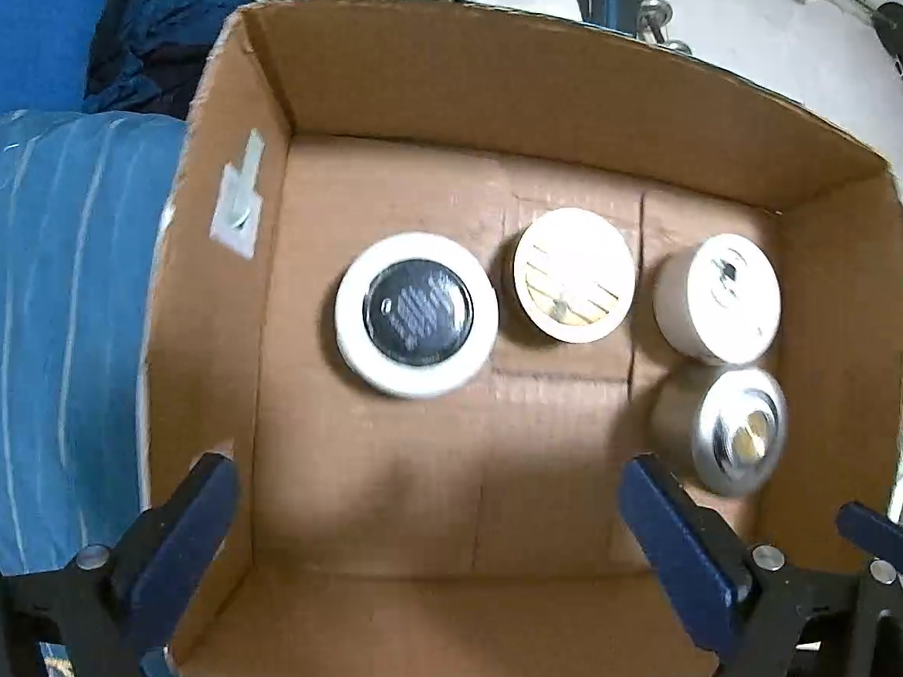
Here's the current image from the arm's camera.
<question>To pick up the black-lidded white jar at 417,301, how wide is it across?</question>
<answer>7.4 centimeters</answer>
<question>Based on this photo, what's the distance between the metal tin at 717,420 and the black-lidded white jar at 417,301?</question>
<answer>15.4 centimeters</answer>
